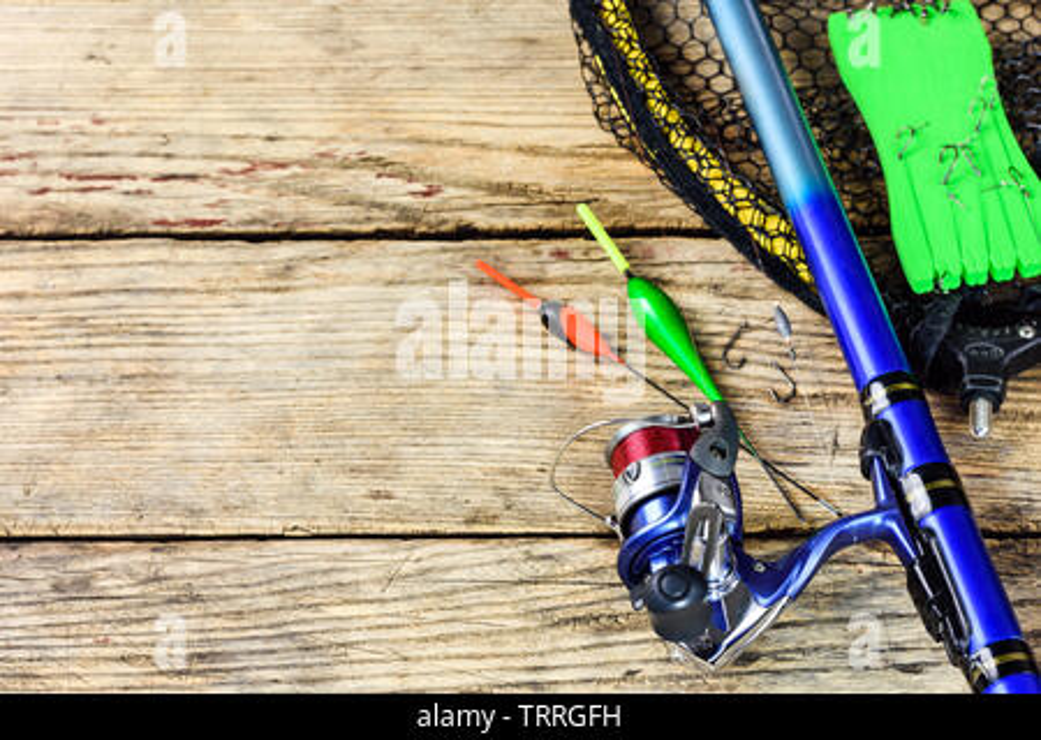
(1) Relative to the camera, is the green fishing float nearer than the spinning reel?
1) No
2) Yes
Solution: 1)
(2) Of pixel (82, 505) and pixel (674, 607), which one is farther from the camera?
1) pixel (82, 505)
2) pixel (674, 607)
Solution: 1)
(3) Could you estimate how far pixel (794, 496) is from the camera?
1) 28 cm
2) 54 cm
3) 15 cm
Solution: 2)
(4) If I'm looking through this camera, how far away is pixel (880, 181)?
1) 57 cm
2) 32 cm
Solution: 1)
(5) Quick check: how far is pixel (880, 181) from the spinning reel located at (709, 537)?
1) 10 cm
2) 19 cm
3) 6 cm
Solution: 2)
